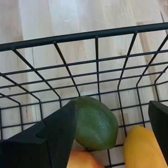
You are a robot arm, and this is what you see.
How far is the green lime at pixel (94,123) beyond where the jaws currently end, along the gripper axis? around 4.4 centimeters
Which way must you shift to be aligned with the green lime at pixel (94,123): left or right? left
